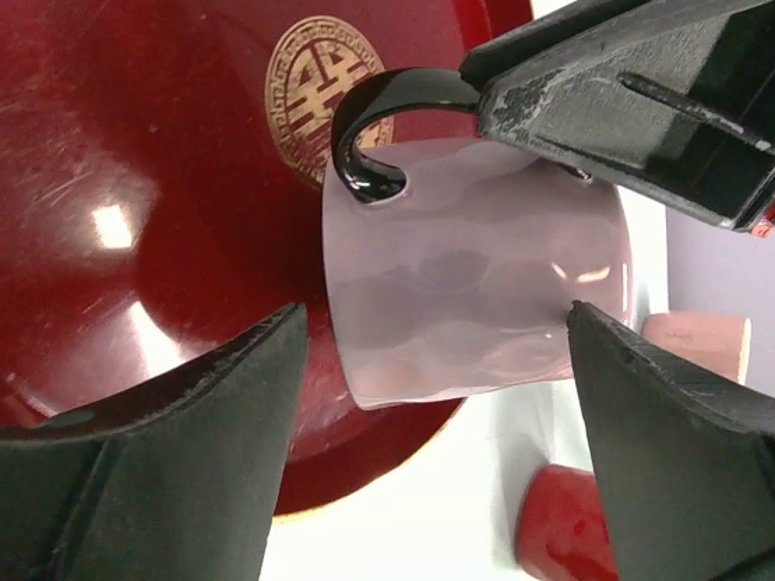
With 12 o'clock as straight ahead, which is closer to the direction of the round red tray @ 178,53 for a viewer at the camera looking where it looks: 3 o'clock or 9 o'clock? 9 o'clock
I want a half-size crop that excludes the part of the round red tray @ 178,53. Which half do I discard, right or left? left
